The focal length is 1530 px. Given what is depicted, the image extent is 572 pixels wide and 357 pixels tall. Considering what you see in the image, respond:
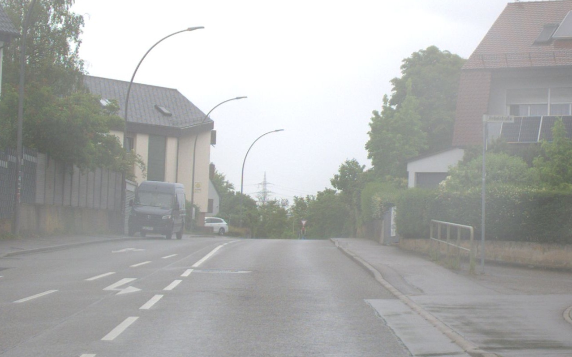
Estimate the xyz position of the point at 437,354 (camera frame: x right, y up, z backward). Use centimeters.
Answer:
(145, -167, -1464)

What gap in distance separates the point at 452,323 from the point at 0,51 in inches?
1818

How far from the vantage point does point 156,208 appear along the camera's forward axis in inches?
2722

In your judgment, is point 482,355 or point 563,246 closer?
point 482,355

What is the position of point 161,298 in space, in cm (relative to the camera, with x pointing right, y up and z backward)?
(-181, -172, -2218)

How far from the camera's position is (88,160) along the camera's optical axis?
5797 cm

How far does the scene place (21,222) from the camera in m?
47.7

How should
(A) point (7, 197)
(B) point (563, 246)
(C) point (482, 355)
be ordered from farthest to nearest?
1. (A) point (7, 197)
2. (B) point (563, 246)
3. (C) point (482, 355)

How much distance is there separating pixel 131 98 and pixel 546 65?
1883 cm

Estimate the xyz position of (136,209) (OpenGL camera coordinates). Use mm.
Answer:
(-7055, -1436, -72659)

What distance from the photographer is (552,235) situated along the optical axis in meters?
39.2

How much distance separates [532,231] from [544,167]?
32.7 feet

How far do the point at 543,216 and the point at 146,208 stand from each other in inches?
1298

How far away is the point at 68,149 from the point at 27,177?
23.4 feet

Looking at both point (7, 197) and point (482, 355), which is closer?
point (482, 355)

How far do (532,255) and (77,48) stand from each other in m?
42.6

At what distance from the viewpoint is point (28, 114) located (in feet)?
178

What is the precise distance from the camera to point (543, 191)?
39256mm

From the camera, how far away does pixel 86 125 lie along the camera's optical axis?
55553mm

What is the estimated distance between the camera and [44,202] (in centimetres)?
5166

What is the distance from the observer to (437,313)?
19.8 metres

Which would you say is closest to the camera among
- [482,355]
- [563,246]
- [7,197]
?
[482,355]

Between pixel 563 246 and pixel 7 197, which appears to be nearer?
pixel 563 246
